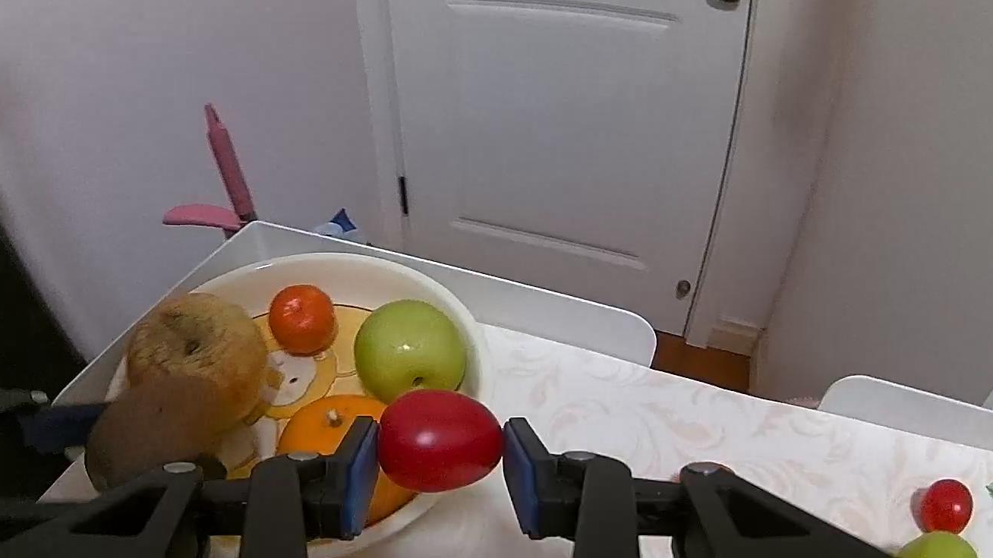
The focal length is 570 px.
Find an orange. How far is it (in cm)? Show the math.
Position in the image: (300, 314)
Edges: (302, 285), (302, 355)
Size in pixels = 355 - 285 = 70 px
Real size ≈ 3.9 cm
Distance = focal length × real size / size in pixels = 570 × 3.9 / 70 = 31.8 cm
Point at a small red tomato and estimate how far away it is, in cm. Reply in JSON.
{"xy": [439, 441], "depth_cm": 12.8}
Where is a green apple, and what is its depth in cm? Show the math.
Position in the image: (410, 345)
Edges: (355, 359), (462, 338)
Size in pixels = √((462 - 355)² + (359 - 338)²) = 109 px
Real size ≈ 5.2 cm
Distance = focal length × real size / size in pixels = 570 × 5.2 / 109 = 27.2 cm
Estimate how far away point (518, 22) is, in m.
1.04
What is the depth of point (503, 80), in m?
1.13
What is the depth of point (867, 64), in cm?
63.5
